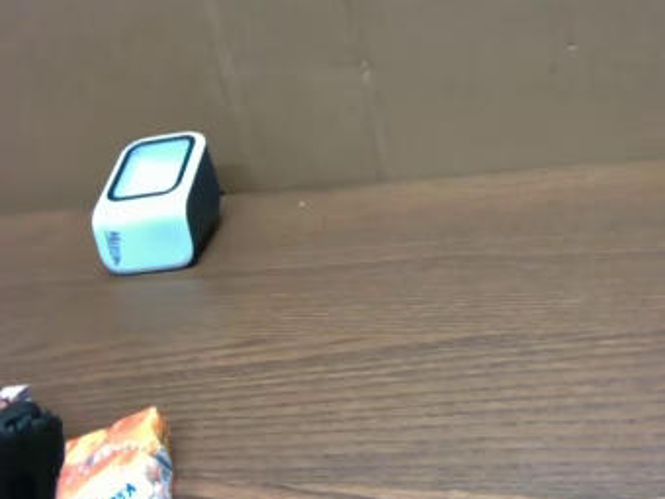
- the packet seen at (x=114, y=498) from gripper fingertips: 0.26m
